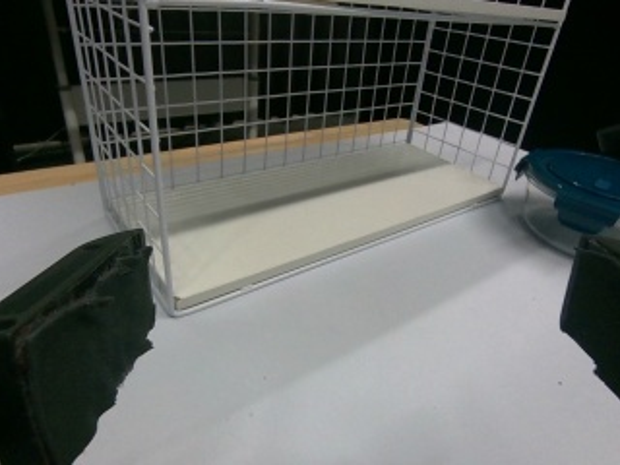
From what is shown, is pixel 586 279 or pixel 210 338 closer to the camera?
pixel 586 279

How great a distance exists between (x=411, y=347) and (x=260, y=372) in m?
0.10

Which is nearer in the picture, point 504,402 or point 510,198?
point 504,402

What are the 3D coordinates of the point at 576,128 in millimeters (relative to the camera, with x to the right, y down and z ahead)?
(447, -174, 692)

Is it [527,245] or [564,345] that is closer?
[564,345]

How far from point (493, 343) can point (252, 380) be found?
165 mm

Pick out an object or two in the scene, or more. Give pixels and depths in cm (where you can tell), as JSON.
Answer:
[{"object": "white floor board", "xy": [324, 217], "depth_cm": 38.8}, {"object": "dark blue clip-on lid", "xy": [609, 190], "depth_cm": 36.5}, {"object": "white wire rack", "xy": [293, 117]}]

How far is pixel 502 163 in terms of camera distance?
593 millimetres

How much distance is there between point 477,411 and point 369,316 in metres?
0.09

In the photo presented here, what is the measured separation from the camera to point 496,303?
0.33 meters

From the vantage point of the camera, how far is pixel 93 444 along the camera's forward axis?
20.5 centimetres

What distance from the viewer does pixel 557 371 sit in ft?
0.89

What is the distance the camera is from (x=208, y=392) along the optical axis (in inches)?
9.27

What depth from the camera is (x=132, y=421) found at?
0.711 ft

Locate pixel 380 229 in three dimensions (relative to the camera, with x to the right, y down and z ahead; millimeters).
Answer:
(64, -3, 381)

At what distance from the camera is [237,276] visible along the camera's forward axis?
12.00 inches

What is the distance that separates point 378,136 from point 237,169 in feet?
0.84

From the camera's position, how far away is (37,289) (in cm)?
6.6
